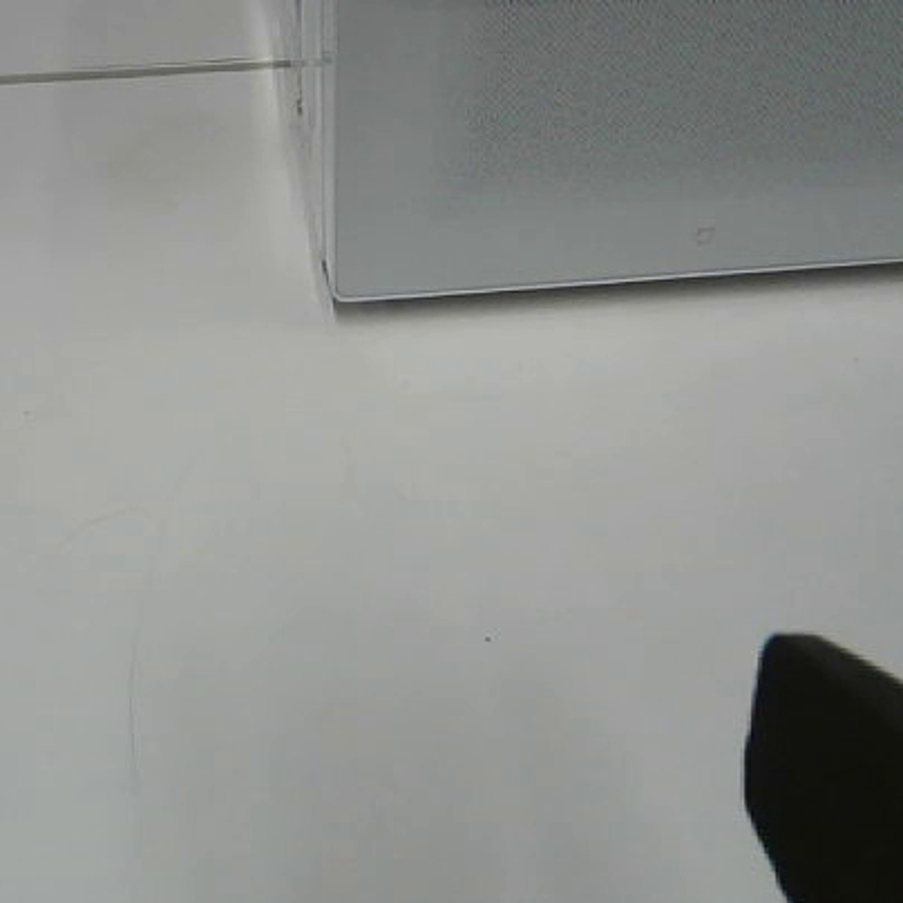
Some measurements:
In the plane perpendicular to the gripper's axis, the tool must move to align with the microwave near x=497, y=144 by 3.2 in to the right and 1.7 in up.
Along the gripper's pointing direction, the microwave lies ahead of the fingertips by 15.2 in.
